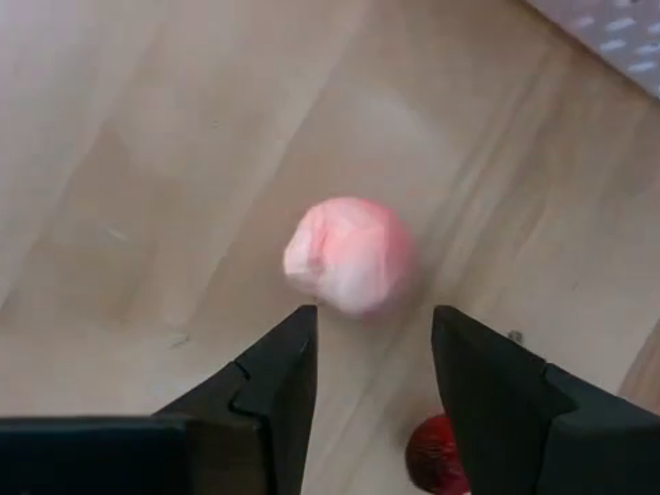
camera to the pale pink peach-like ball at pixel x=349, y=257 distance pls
12cm

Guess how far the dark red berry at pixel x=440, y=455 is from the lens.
12cm

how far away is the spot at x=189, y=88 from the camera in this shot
12cm

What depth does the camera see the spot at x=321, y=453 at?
14cm

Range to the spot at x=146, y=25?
12cm

